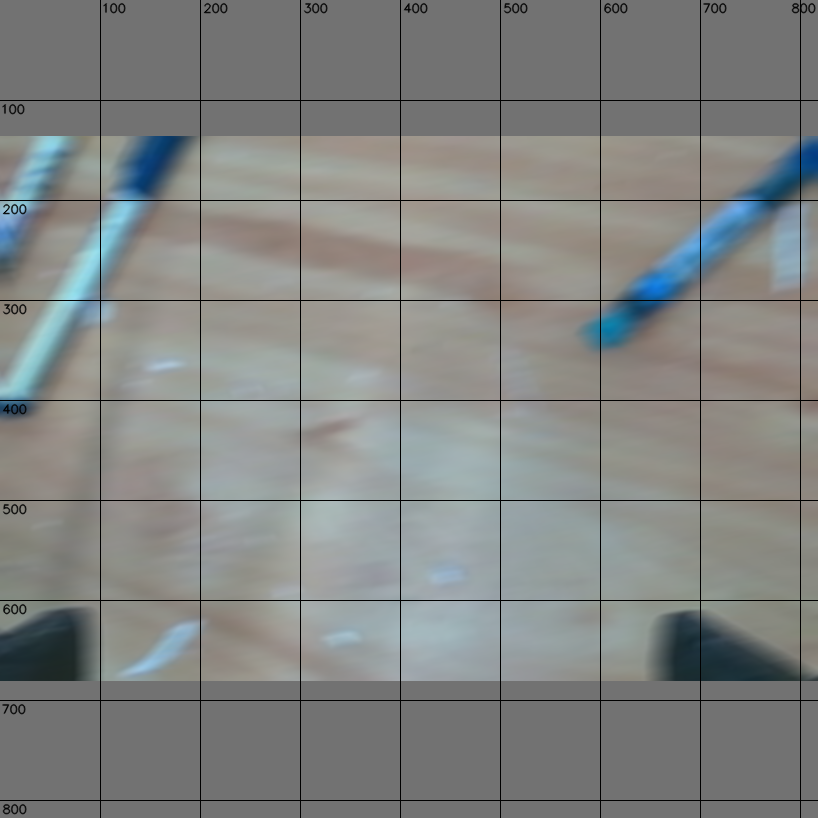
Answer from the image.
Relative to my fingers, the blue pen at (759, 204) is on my right.
